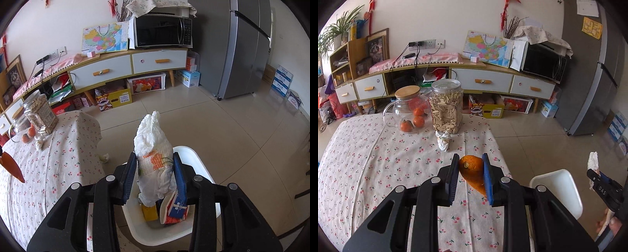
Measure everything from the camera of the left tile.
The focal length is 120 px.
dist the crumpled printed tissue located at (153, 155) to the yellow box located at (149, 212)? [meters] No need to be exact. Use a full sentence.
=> A straight line from the crumpled printed tissue located at (153, 155) to the yellow box located at (149, 212) would be 0.39 meters long.
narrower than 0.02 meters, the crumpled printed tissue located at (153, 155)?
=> no
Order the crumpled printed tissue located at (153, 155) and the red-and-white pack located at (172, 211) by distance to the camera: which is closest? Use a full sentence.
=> Between the crumpled printed tissue located at (153, 155) and the red-and-white pack located at (172, 211), the lens is nearest to the crumpled printed tissue.
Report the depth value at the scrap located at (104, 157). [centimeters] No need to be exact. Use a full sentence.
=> The z-distance from the camera to the scrap located at (104, 157) is 56 centimeters.
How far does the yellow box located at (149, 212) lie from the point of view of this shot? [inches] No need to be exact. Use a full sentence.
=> The distance from the camera to the yellow box located at (149, 212) is 14 inches.
